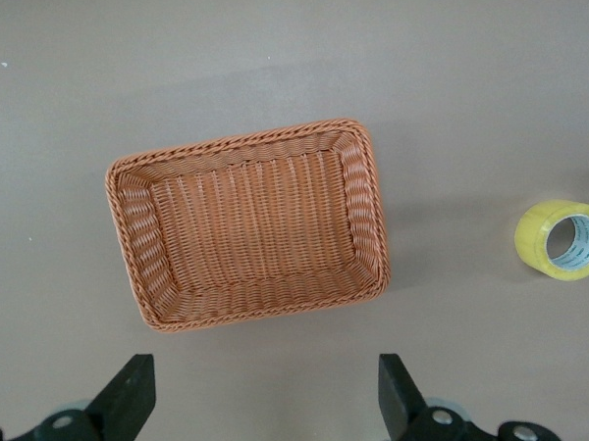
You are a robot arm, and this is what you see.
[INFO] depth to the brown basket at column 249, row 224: 55.1 cm
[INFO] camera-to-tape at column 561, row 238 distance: 56.8 cm
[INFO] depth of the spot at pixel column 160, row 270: 54.5 cm
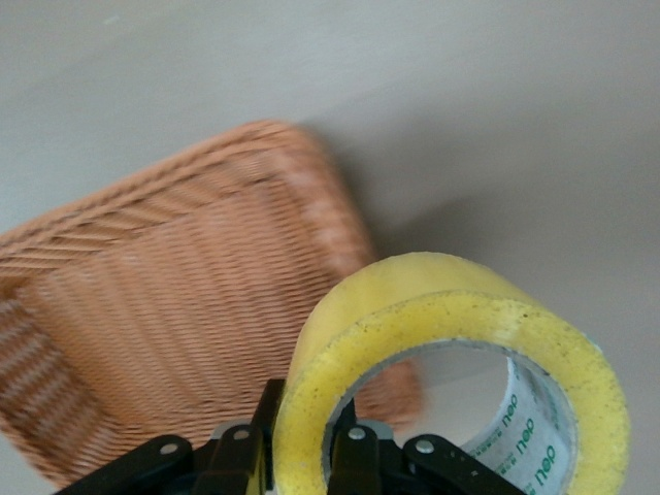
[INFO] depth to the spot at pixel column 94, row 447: 38.2 cm
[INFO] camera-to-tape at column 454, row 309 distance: 11.0 cm
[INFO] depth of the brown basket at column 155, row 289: 33.7 cm
